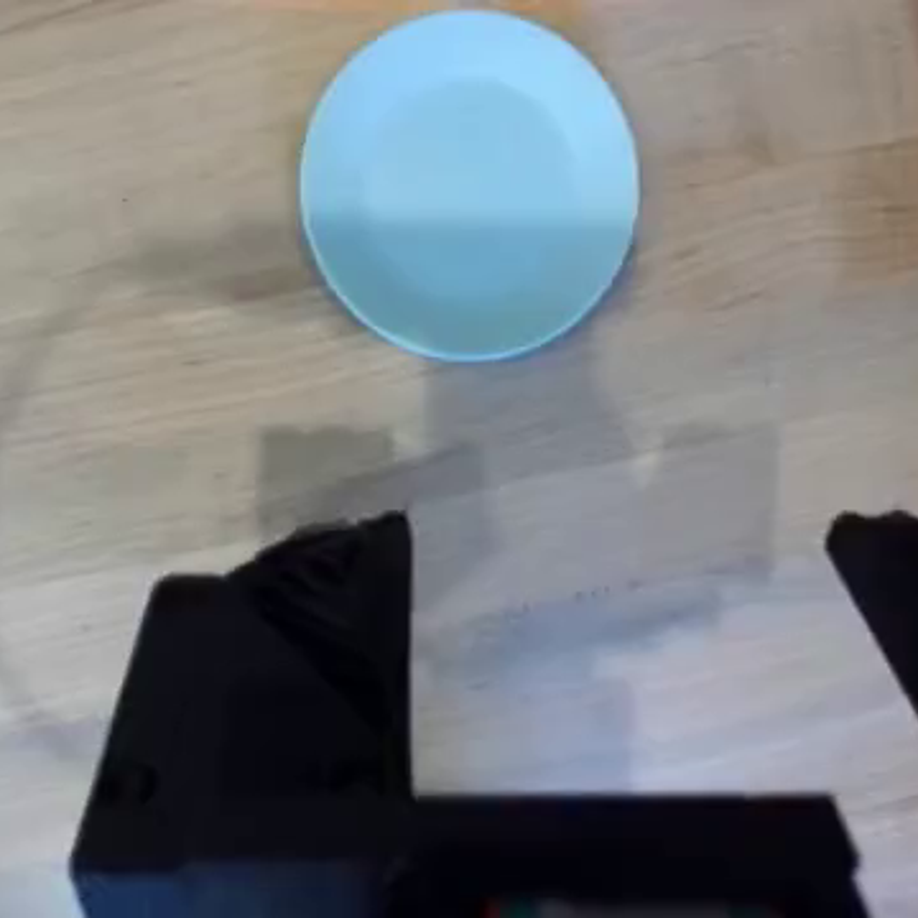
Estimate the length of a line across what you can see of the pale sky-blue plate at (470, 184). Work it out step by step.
Physical size ≈ 11.5 cm
Edge pixels: (299, 186), (638, 186)
Apparent size = 638 - 299 = 339 px
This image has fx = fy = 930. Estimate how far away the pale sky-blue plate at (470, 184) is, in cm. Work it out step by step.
Distance from the camera = focal length × physical size / apparent size = 930 × 11.5 / 339 = 31.5 cm
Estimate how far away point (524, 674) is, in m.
0.35
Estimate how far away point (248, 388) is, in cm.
32.6
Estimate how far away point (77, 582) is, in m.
0.33
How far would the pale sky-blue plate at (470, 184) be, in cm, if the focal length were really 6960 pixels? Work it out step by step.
Distance from the camera = focal length × physical size / apparent size = 6960 × 11.5 / 339 = 236.1 cm
